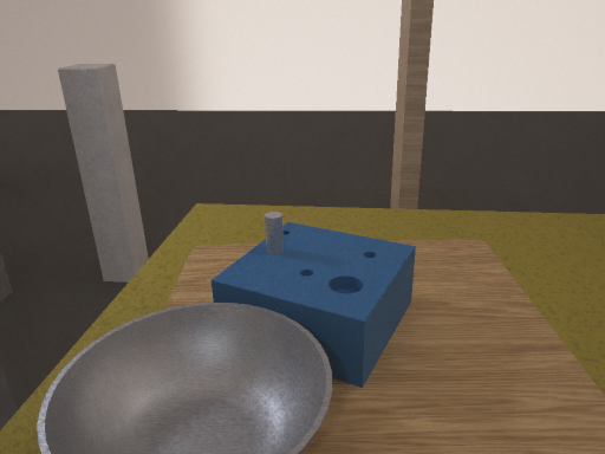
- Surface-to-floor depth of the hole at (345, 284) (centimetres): 1
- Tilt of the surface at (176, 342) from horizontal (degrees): 56
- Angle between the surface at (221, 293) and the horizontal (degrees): 90
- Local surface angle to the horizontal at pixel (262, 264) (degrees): 0
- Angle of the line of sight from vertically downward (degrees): 66
